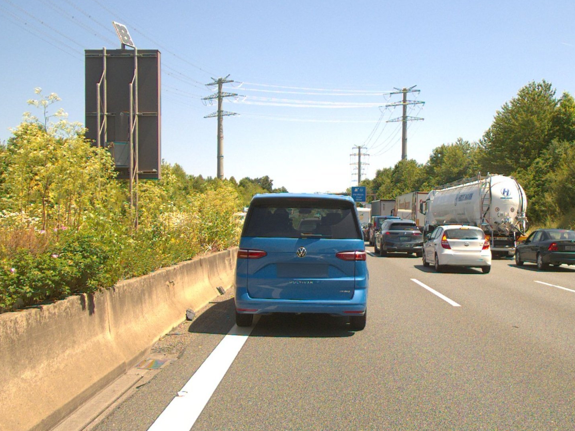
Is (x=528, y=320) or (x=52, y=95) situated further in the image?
(x=528, y=320)

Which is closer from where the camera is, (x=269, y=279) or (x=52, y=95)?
(x=52, y=95)

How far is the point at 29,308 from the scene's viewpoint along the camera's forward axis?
532 centimetres

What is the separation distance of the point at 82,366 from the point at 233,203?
1324 cm

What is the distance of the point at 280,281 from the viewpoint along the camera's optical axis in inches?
336

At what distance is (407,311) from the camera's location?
1119cm

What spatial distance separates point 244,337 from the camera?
8.58 m

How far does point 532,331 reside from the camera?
907cm

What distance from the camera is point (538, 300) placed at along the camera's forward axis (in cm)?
1291

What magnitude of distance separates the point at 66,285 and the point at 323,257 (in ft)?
12.3

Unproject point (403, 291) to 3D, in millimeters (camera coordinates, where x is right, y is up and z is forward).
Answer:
(2574, -1619, 14182)

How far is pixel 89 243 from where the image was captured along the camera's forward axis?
6.43 m

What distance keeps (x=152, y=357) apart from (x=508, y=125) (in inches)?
2717

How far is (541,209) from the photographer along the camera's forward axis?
56.1 m

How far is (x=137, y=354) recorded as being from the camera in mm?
7172

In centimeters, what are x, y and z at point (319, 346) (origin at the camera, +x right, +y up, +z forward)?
(40, -156, 803)

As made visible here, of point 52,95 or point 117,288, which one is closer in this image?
point 52,95

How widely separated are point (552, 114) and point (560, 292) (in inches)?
2109

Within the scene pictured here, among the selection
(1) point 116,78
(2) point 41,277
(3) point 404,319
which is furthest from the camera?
(1) point 116,78

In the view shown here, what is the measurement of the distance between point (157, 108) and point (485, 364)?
6.83m

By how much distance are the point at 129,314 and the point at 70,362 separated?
181 cm

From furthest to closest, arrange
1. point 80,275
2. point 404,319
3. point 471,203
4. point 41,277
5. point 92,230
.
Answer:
point 471,203, point 404,319, point 92,230, point 80,275, point 41,277

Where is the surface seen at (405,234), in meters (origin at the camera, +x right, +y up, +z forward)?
(5.35, -0.82, 29.05)
